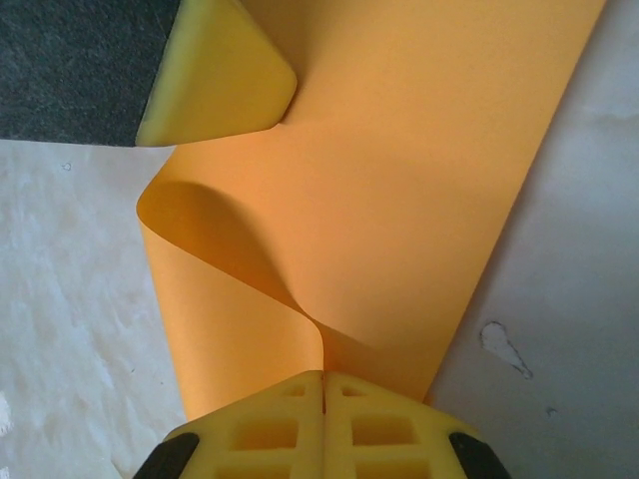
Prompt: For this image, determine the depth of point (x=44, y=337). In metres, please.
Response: 0.177 m

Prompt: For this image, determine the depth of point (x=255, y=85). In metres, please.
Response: 0.087 m

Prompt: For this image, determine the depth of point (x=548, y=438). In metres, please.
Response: 0.072 m

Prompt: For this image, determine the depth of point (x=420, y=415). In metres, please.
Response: 0.070 m

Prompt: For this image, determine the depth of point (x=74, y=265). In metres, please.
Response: 0.164 m

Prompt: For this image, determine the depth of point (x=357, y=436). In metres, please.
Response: 0.072 m

